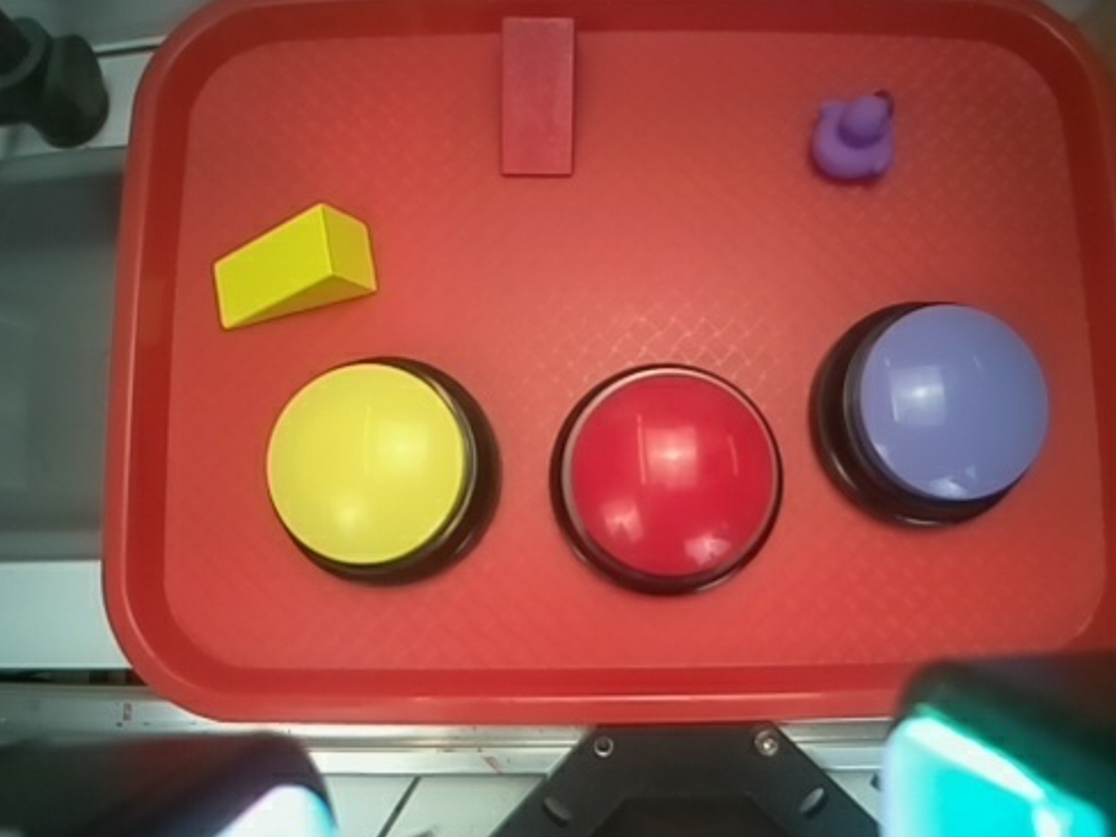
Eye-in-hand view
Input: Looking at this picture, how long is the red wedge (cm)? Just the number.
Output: 6.1
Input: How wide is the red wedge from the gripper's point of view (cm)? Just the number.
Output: 2.8
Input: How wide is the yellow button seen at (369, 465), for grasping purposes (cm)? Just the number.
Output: 6.9
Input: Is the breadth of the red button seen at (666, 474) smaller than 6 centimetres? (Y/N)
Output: N
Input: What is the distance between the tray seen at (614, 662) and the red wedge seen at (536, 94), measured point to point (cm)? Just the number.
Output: 22.6
